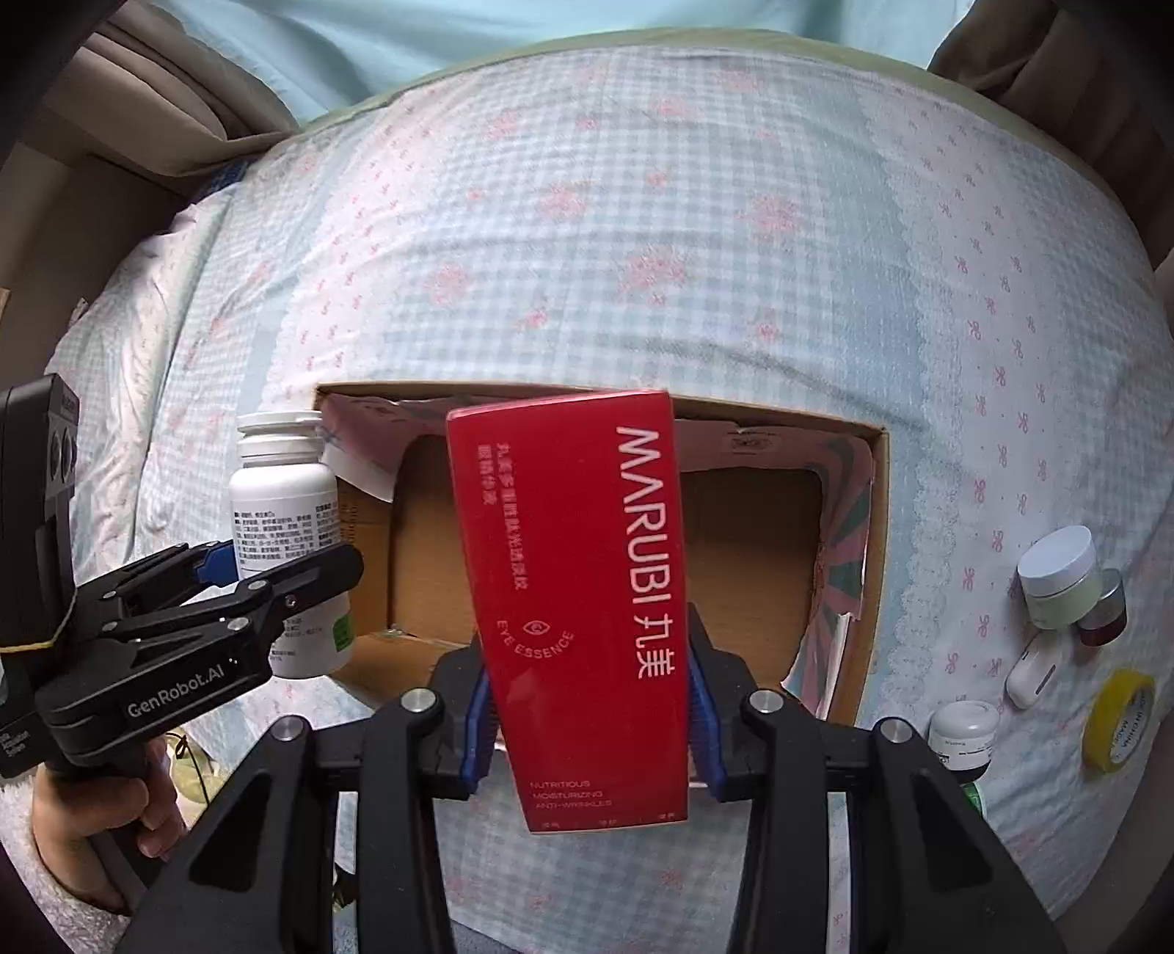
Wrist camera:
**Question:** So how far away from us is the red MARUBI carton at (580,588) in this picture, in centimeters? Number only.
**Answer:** 8.1

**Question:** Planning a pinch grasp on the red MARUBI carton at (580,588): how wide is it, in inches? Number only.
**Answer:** 1.6

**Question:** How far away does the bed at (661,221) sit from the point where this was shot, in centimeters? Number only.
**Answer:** 29.1

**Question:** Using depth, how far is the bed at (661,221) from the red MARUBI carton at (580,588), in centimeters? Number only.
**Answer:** 31.6

